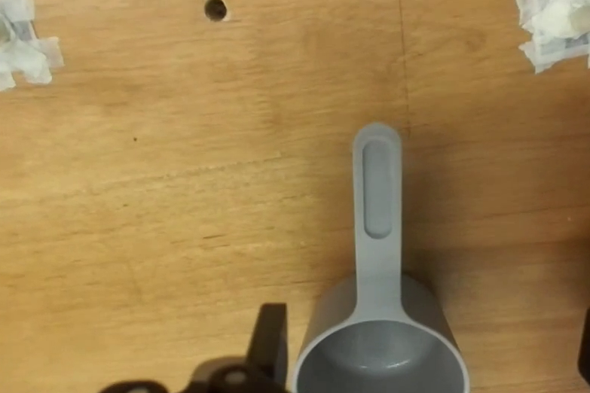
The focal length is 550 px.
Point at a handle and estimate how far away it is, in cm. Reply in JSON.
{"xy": [377, 148], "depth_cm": 21.6}
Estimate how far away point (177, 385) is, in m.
0.355
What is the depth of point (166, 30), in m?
0.249
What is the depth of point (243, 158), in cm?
27.7
